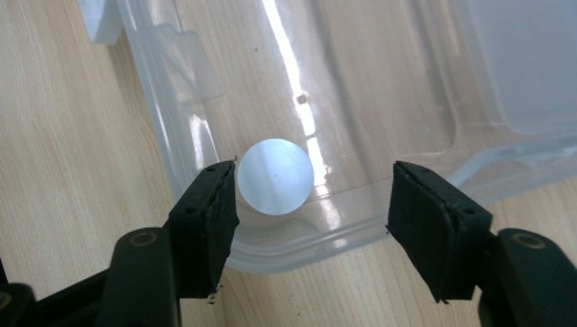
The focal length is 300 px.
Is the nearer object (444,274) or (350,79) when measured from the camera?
(444,274)

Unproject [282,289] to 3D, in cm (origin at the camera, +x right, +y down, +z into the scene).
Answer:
(-0.4, 8.9, 20.8)

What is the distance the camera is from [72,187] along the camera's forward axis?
199 mm

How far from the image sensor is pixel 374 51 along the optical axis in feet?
0.717

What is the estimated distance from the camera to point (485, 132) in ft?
0.740

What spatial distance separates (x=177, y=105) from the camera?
0.205 meters

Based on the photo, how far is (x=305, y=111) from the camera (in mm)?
212

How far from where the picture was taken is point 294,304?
8.21 inches

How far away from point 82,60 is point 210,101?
9.1cm

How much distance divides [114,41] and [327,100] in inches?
5.30

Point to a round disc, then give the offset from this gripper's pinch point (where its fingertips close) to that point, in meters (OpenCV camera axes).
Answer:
[276,179], offset (-0.015, 0.002, 0.040)

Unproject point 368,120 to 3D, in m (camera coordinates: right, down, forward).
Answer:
(0.059, -0.031, 0.217)

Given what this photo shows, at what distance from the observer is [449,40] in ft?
0.739

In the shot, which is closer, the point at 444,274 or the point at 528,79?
the point at 444,274

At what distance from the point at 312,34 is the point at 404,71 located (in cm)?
7.4

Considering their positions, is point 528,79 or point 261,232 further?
point 528,79

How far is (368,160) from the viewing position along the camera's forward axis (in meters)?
0.216

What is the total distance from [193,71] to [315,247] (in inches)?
5.92
